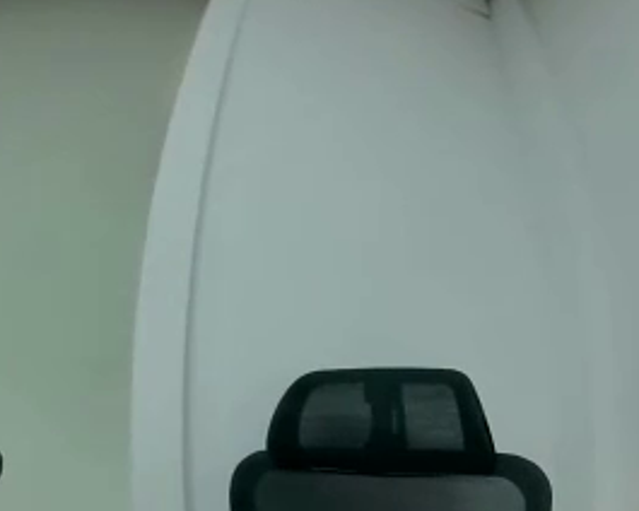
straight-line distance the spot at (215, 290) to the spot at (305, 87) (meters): 0.637
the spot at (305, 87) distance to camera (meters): 1.050
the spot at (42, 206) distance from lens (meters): 0.966
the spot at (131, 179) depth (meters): 1.059
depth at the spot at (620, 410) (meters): 0.745
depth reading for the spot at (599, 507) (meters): 0.688
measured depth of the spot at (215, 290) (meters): 0.767
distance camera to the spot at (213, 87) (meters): 0.956
